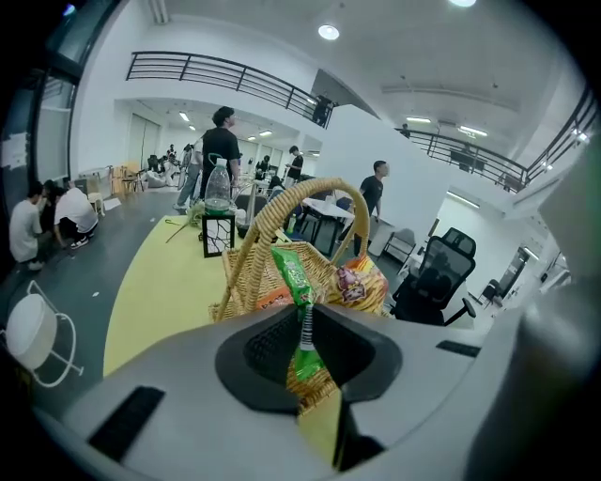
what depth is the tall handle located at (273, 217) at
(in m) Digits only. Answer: 0.1
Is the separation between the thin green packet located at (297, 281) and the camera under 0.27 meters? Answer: Yes.
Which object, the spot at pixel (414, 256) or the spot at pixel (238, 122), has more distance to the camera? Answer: spot at pixel (238, 122)
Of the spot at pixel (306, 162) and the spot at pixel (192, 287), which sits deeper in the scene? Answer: spot at pixel (306, 162)
